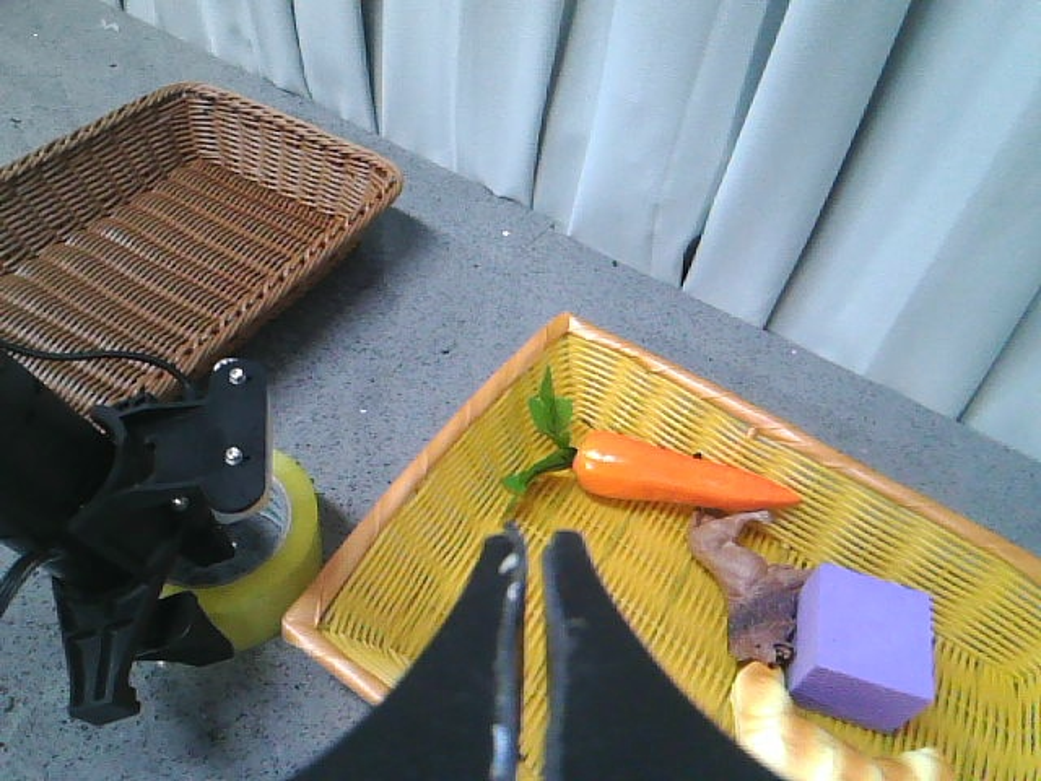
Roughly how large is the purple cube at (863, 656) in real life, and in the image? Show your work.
True size ≈ 7.5 cm
Endpoints: (845, 718), (886, 581)
Apparent size = √((886 − 845)² + (718 − 581)²) = 143 px
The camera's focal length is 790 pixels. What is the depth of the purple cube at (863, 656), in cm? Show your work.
Distance from the camera = focal length × true size ÷ apparent size = 790 × 7.5 ÷ 143 = 41.4 cm
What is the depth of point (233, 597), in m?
0.405
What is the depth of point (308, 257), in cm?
55.4
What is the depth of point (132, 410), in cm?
31.9
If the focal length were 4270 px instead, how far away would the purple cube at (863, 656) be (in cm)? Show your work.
Distance from the camera = focal length × true size ÷ apparent size = 4270 × 7.5 ÷ 143 = 224.0 cm
